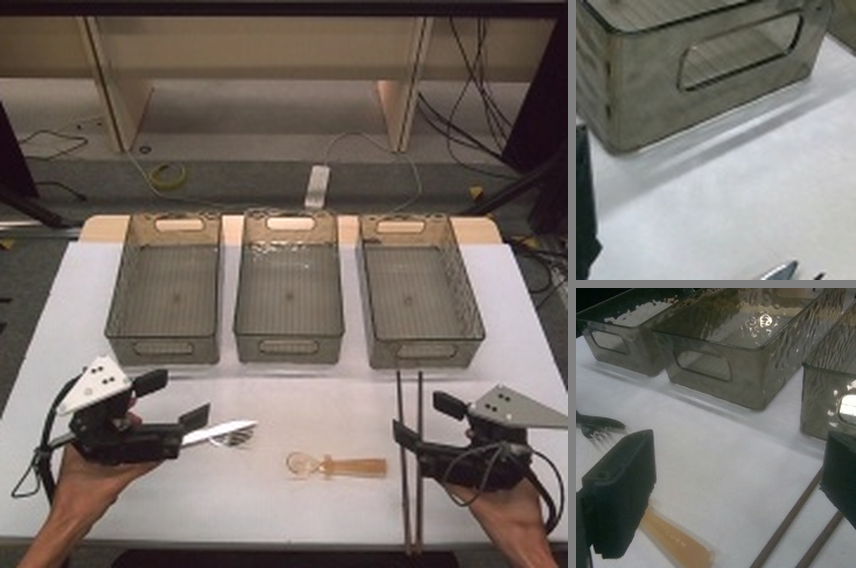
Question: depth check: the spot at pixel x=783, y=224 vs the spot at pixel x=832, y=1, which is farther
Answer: The spot at pixel x=832, y=1.

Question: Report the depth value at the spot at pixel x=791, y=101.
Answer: Approx. 12.9 in.

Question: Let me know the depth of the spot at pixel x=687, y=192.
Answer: Approx. 10.5 in.

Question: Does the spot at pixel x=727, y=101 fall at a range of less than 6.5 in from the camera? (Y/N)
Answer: N.

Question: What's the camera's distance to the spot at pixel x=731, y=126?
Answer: Approx. 12.0 in.

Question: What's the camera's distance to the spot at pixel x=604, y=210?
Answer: Approx. 10.0 in.

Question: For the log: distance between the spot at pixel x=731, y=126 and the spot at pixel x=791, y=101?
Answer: Approx. 1.9 in.

